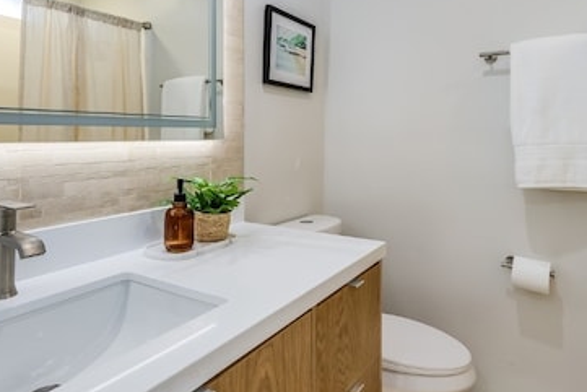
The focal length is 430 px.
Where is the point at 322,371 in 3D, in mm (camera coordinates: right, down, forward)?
(60, 357, 949)

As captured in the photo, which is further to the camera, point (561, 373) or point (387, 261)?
point (387, 261)

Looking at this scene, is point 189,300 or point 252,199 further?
point 252,199

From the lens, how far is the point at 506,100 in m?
1.62

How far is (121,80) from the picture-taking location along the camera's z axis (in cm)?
110

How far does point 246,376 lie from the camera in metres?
0.72

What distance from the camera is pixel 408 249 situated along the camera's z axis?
6.24 feet

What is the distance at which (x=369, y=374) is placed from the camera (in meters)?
1.19

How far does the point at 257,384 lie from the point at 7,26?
0.85 m

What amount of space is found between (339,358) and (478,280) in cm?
98

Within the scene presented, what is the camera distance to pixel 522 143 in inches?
59.7

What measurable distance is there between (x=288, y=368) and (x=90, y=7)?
926 mm

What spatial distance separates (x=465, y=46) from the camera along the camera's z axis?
5.49ft

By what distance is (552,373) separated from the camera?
167 cm

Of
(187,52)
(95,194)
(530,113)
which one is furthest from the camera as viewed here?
(530,113)

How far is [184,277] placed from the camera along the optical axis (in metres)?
0.94

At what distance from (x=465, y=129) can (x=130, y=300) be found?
1383 mm

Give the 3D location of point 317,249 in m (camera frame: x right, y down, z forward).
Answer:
(0.06, 0.13, 1.15)

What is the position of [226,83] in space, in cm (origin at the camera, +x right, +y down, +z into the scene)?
(-23, -39, 143)

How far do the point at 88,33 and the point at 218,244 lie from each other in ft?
2.07

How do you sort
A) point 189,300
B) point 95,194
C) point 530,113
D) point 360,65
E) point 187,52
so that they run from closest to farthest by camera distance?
1. point 189,300
2. point 95,194
3. point 187,52
4. point 530,113
5. point 360,65

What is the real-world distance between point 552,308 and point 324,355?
112 centimetres

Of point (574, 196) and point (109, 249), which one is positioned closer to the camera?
point (109, 249)
